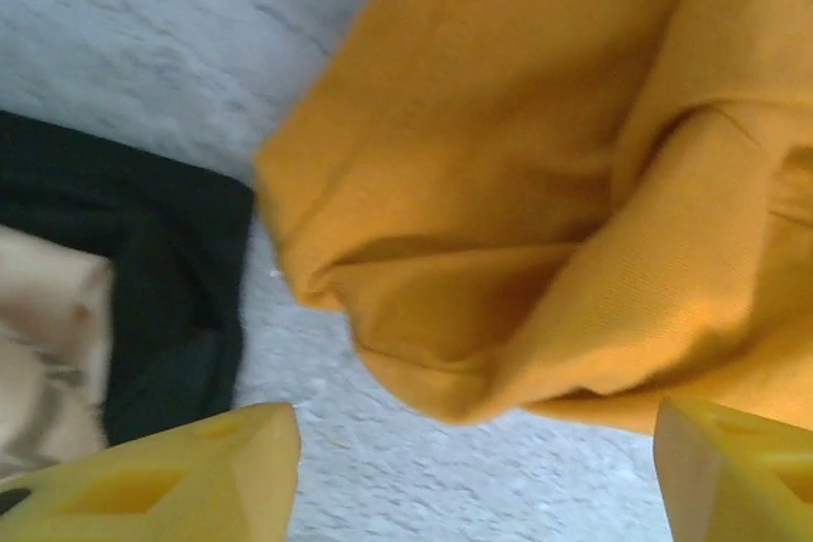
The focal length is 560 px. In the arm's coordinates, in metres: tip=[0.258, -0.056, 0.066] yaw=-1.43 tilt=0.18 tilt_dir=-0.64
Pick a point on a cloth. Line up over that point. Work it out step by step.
Cloth: pixel (594, 175)
Going straight down, the gripper lands at: (454, 327)
Gap right in the image ≈ 0.035 m
Gap up in the image ≈ 0.030 m
Image right, in the arm's axes = (cos(yaw), sin(yaw)) = (cos(-1.43), sin(-1.43)) = (0.140, -0.990)
Image up, in the arm's axes = (-sin(yaw), cos(yaw)) = (0.990, 0.140)
Move = gap right * image right + gap up * image up = 0.035 * (0.140, -0.990) + 0.030 * (0.990, 0.140) = (0.035, -0.030) m
Target = tip + move = (0.258, -0.056) + (0.035, -0.030) = (0.293, -0.086) m
Distance to move = sqrt(0.035^2 + (-0.030)^2) = 0.046 m
Lined up before moving (within 0.02 m)? 0.046 >= 0.02, so no
